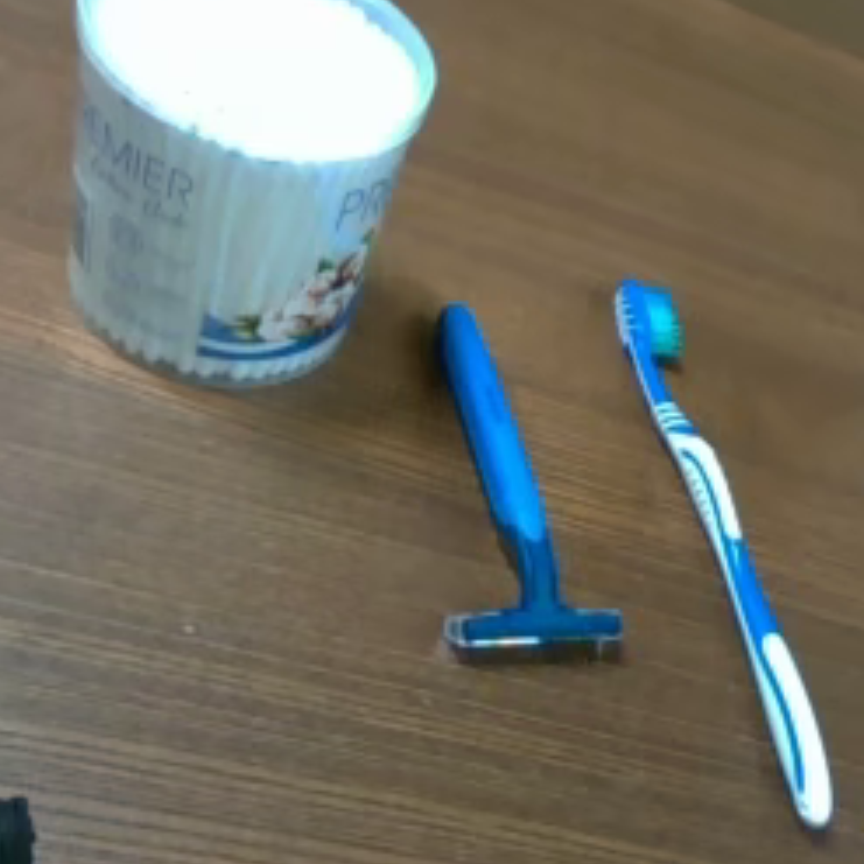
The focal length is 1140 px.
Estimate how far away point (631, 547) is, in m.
0.306
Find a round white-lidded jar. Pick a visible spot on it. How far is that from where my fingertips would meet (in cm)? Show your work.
Where the fingertips would meet: at (580, 859), depth: about 9.5 cm
Round white-lidded jar: at (257, 68), depth: about 25.2 cm
Ahead = object depth - fingertip depth = 25.2 - 9.5 = 15.7 cm
Right of the fingertips: about -7.4 cm
Down from the fingertips: about -12.1 cm
Distance = sqrt(ahead^2 + right^2 + down^2) = sqrt(15.7^2 + (-7.4)^2 + (-12.1)^2) = 21.2 cm
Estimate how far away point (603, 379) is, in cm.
34.8
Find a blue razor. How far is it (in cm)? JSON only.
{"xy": [536, 631], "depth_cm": 26.8}
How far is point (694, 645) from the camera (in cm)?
29.2
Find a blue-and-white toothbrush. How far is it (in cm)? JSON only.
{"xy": [645, 302], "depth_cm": 36.7}
